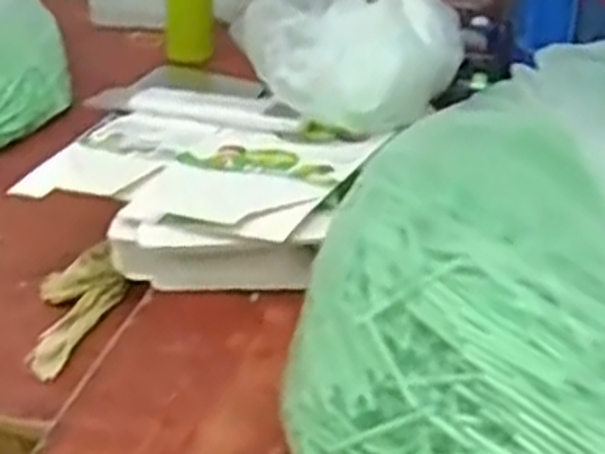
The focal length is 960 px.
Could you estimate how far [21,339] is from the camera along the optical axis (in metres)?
0.711

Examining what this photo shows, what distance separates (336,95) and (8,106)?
1.297 feet

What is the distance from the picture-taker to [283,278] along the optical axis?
0.671 meters

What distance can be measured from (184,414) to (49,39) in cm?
69.4

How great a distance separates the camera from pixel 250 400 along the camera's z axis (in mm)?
580

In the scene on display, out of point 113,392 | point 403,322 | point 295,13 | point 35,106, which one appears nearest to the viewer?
point 403,322

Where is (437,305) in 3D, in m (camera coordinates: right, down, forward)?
(0.063, 0.037, 0.450)

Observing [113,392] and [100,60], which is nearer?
[113,392]

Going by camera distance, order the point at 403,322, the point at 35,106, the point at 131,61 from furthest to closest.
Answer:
the point at 131,61
the point at 35,106
the point at 403,322

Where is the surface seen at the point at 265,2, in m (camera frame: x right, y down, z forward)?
(-0.031, -0.187, 0.794)

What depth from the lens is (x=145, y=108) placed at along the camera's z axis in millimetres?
858

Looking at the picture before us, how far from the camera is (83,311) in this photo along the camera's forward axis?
2.402ft

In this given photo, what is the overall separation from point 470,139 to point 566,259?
0.124 m

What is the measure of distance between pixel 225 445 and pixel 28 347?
223 mm

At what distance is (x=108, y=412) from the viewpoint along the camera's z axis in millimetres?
564

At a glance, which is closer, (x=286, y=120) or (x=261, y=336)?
(x=261, y=336)

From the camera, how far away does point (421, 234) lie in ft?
1.637

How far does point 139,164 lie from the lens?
74.5 cm

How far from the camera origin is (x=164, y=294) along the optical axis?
0.683 meters

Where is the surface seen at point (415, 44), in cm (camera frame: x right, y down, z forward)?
(9.8, -15.8, 82.1)

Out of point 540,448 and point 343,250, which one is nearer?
point 540,448

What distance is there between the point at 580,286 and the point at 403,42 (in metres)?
0.425

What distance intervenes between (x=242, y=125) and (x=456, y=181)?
33.5 cm
